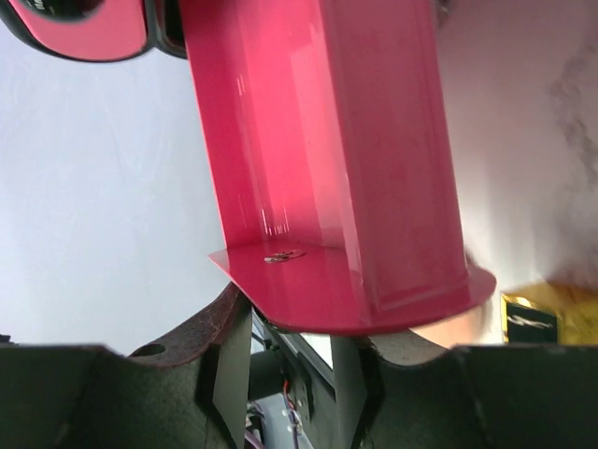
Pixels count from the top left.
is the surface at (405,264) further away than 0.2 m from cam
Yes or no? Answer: no
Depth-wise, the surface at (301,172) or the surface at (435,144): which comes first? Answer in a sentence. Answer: Depth-wise, of the surface at (301,172) and the surface at (435,144), the nearer is the surface at (435,144).
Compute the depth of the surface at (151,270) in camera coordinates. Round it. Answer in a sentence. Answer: The surface at (151,270) is at a depth of 0.75 m.
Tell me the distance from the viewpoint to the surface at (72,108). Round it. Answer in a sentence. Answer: From where the picture was taken, the surface at (72,108) is about 0.66 m away.
